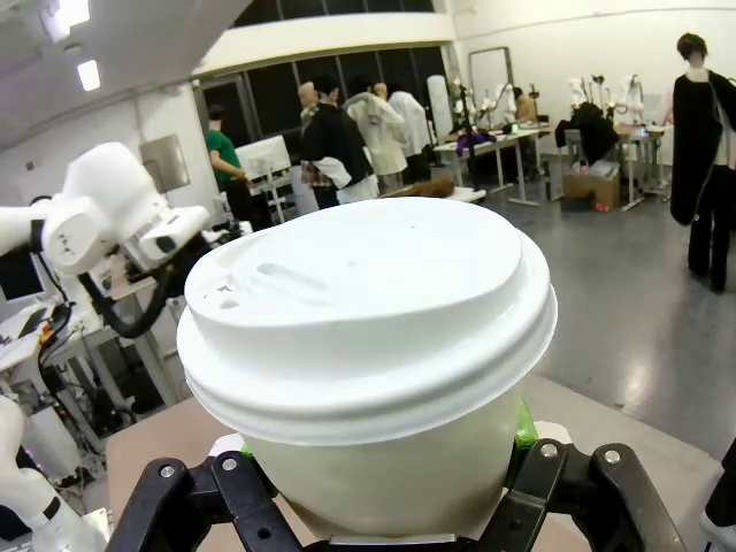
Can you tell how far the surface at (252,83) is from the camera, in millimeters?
around 5939 mm
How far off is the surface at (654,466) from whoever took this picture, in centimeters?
around 126.0 cm
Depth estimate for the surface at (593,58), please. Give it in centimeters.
around 439.0 cm
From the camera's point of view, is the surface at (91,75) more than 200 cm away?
yes
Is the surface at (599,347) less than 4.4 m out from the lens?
yes
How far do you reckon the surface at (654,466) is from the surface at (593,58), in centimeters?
around 518.9 cm
